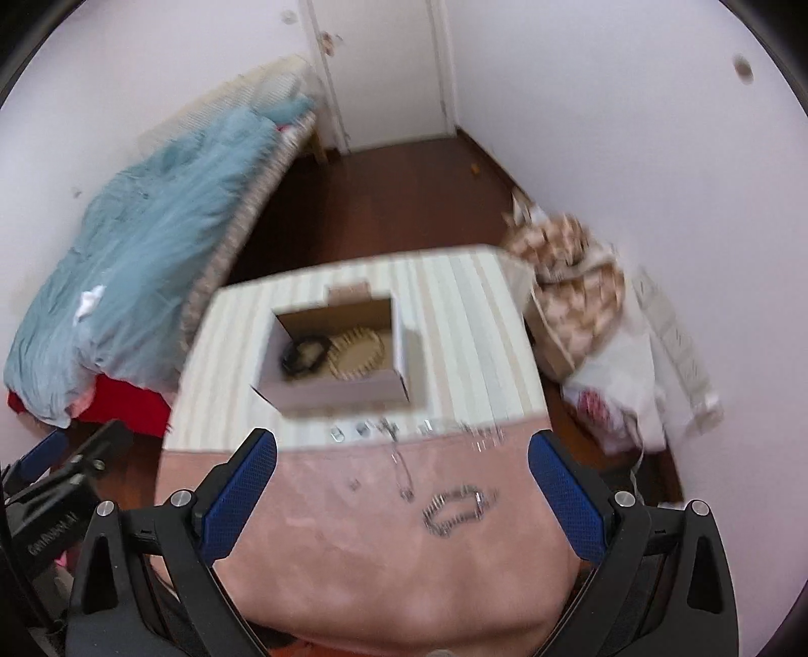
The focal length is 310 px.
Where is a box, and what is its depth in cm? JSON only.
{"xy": [318, 391], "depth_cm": 35.2}
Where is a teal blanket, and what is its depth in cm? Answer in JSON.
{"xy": [152, 229], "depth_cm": 60.1}
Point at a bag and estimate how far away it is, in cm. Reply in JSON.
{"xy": [579, 290], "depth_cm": 72.0}
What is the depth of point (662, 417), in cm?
55.8
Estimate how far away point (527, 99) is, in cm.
89.3
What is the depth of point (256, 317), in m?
0.510
